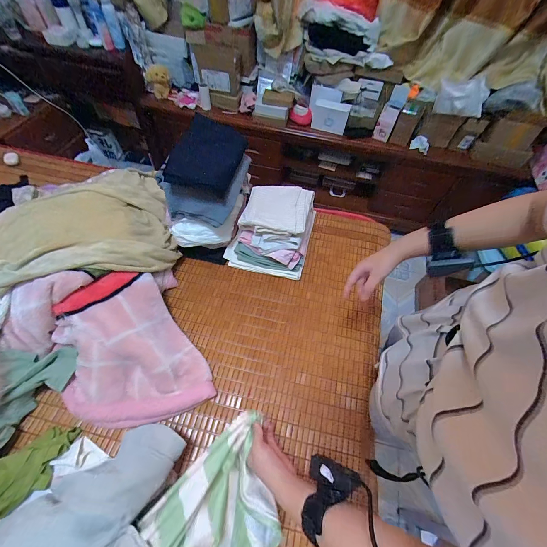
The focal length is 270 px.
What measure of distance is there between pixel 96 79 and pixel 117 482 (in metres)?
1.787

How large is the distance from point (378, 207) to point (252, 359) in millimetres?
1288

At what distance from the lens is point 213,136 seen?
1.495 metres

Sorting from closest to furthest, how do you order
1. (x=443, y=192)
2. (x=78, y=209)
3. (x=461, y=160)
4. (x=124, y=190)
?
1. (x=78, y=209)
2. (x=124, y=190)
3. (x=461, y=160)
4. (x=443, y=192)

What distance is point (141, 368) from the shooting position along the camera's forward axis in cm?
67.4

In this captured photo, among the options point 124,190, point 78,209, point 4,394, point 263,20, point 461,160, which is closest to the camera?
point 4,394

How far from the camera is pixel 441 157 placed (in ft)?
4.133

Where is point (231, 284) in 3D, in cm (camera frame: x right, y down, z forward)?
(-14.0, 3.6, 90.1)

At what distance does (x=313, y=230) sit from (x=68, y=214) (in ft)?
2.511

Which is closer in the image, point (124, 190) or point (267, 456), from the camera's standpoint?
point (267, 456)

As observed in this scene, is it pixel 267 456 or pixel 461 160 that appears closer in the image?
pixel 267 456

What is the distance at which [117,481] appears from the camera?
0.474 m

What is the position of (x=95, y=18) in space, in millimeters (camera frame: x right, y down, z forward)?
(-781, -1124, 1195)

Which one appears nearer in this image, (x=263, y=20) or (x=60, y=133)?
(x=263, y=20)

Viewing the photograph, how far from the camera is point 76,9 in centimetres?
119.8

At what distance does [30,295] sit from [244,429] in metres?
0.618

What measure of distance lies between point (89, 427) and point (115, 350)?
0.663ft

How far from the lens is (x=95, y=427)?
658 mm

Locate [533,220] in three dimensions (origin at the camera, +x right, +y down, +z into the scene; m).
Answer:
(0.364, -0.074, 0.379)

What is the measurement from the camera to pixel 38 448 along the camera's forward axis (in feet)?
1.994

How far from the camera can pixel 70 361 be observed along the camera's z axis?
2.259 feet

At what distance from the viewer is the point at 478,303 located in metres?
0.346

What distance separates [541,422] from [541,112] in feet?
4.712
